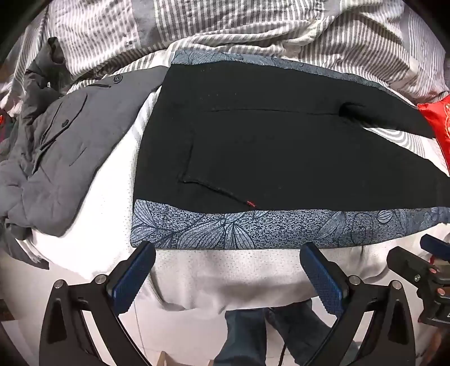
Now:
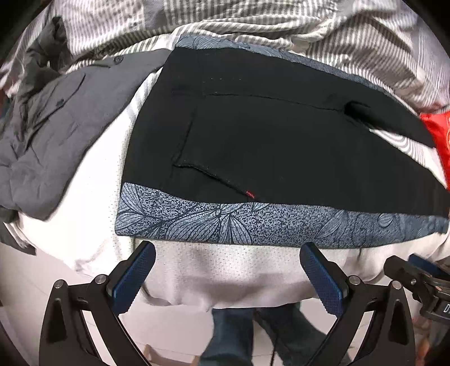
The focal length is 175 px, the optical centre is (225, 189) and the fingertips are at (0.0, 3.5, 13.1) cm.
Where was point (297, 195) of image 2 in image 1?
[294, 201]
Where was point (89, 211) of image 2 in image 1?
[104, 226]
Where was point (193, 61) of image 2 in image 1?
[189, 78]
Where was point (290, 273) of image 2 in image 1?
[293, 273]
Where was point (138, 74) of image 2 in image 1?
[139, 93]
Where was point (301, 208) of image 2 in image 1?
[298, 212]
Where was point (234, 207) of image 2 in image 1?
[237, 216]
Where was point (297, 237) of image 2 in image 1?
[296, 239]
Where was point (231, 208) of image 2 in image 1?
[234, 217]
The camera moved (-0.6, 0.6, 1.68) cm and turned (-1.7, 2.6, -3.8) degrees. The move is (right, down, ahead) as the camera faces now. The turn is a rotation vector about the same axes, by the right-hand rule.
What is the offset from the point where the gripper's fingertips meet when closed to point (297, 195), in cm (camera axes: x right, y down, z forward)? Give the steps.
Match in image 1: (294, 201)
Lens distortion: small
With the camera's turn undone = (294, 201) rotated by (1.7, -2.6, 3.8) degrees = (284, 200)
Disparity in x = 284 - 297 = -13 px
Pixels from centre = 284 - 225 = 59 px
Depth = (focal length × move right - pixels from centre × move ahead) / disparity = (175 × (-0.6) - 59 × 1.68) / (-13) = (-105 - 99.12) / (-13) = -204.12 / (-13) = 15.7 cm
Right of the camera ≈ 6.8 cm
Down from the camera ≈ 0.5 cm
Offset = (right, down, depth) - fingertips = (6.8, 0.5, 15.7) - (0.0, 3.5, 13.1) = (6.8, -3.0, 2.6) cm
Between the fingers? no
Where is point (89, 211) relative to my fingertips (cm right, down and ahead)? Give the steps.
Match in image 1: (104, 226)
Lens distortion: too large to triangulate
Depth ≈ 16.6 cm
Right of the camera ≈ -16.8 cm
Down from the camera ≈ 2.7 cm
Offset = (right, down, depth) - fingertips = (-16.8, 2.7, 16.6) - (0.0, 3.5, 13.1) = (-16.8, -0.8, 3.5) cm
Between the fingers? no
